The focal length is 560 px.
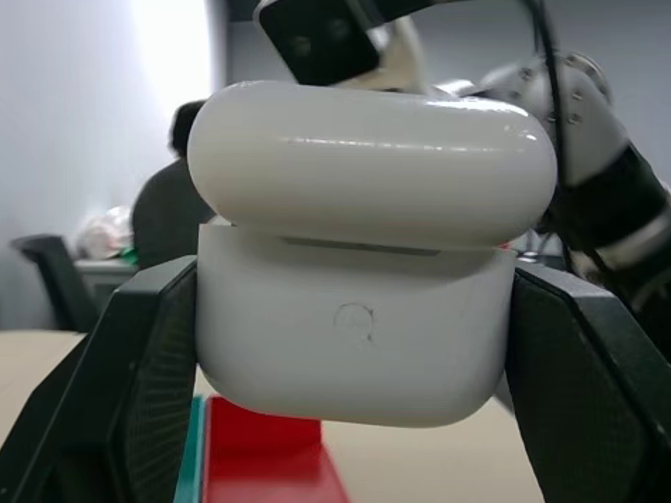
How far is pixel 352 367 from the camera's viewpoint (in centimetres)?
8.6

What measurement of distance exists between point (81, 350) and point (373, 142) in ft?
0.152

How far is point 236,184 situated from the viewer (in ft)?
0.250

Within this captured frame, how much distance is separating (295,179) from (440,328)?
0.102ft

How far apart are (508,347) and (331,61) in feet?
0.512

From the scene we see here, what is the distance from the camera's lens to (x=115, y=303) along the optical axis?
75 mm

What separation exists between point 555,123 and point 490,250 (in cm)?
19.7

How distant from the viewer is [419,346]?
84 millimetres

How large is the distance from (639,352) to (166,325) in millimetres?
60

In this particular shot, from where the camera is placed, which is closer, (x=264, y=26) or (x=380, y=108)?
(x=380, y=108)

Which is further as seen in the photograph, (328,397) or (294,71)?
(294,71)

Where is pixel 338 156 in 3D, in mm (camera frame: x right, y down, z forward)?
(0, -13, 74)

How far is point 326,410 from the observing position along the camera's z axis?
3.45 inches

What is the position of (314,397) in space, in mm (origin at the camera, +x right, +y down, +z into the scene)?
(-3, 23, 87)

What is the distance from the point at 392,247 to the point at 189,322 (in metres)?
0.034

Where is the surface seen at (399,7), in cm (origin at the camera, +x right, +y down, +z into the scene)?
(2.3, -8.7, 19.7)

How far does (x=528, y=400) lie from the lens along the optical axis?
87mm

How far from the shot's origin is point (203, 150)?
78mm

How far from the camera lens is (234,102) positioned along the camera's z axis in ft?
0.261

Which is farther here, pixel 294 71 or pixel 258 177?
pixel 294 71

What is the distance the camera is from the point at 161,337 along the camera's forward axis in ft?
0.238
